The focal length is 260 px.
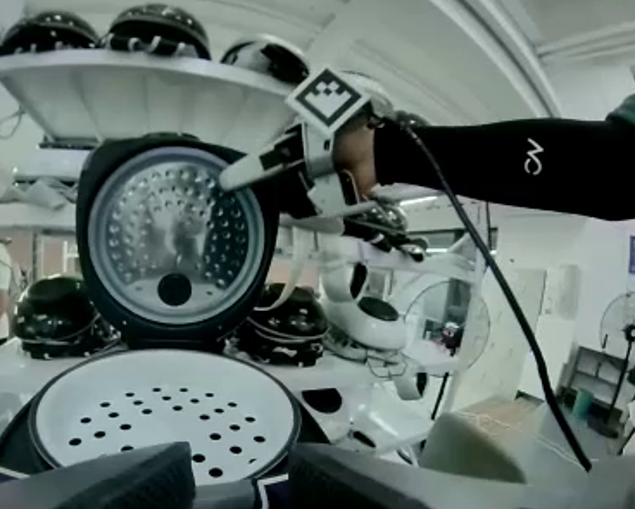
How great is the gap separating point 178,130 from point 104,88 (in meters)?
0.36

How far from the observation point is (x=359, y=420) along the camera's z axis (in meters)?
1.18

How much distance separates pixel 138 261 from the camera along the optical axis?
0.29 metres

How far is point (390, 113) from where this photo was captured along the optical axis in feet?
2.92

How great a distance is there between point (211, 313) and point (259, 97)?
0.68m

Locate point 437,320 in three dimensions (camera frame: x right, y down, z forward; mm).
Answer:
(2385, 1178, 5086)

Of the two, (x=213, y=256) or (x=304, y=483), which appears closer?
(x=304, y=483)

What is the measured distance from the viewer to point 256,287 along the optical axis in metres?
0.35

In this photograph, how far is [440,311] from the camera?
5081mm

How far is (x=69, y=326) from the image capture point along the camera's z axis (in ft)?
1.67

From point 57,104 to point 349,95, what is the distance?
0.96 metres

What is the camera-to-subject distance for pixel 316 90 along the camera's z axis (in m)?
0.27

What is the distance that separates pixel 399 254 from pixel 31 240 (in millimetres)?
1451

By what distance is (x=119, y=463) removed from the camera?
4.4cm

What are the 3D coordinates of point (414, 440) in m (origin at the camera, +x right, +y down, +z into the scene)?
(0.578, 0.931, 1.186)

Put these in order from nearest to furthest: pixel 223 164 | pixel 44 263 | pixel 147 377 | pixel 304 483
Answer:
pixel 304 483
pixel 147 377
pixel 223 164
pixel 44 263

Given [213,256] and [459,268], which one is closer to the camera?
[213,256]

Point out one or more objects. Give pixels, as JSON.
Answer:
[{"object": "perforated inner plate", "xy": [164, 414]}]
